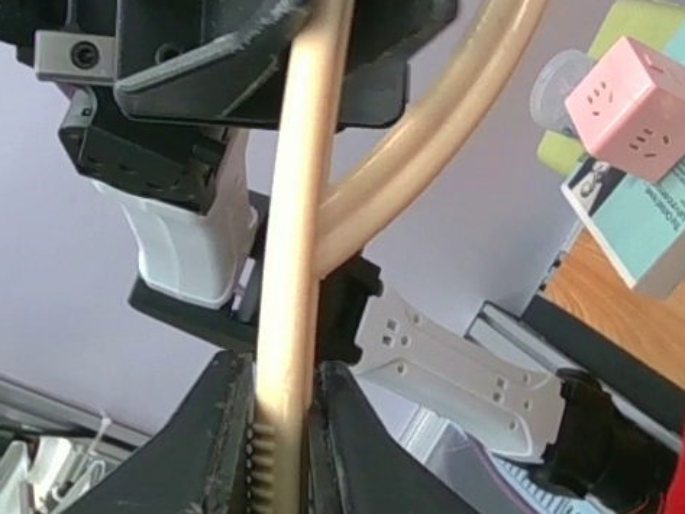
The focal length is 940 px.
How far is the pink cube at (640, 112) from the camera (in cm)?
58.3
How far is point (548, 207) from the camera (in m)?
1.038
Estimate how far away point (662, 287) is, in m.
0.597
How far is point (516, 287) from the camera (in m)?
1.039
